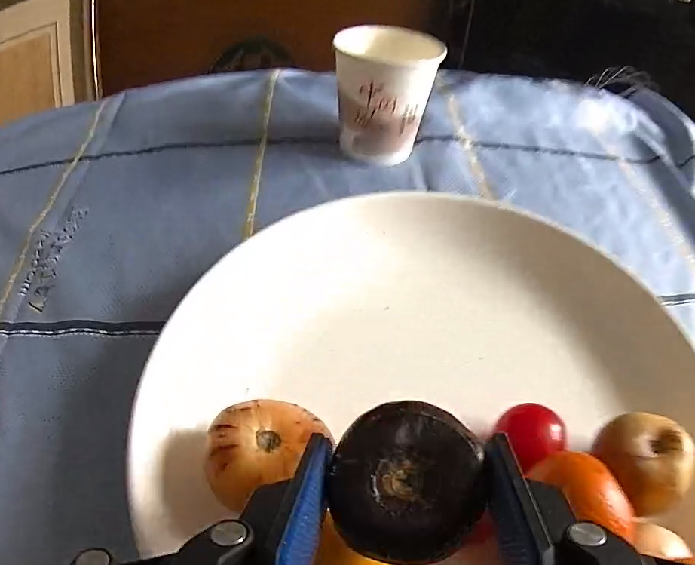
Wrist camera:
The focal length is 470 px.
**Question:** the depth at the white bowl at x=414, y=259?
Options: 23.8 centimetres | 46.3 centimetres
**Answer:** 23.8 centimetres

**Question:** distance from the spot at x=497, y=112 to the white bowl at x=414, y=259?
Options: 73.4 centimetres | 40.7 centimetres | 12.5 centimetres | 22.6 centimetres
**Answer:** 22.6 centimetres

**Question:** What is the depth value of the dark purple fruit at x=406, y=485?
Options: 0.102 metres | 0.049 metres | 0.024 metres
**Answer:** 0.102 metres

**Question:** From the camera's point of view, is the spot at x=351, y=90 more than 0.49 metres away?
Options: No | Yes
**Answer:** No

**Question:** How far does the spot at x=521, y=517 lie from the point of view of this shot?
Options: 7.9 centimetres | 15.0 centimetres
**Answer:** 7.9 centimetres

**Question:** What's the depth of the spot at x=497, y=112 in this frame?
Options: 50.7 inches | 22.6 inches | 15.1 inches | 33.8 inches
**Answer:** 15.1 inches

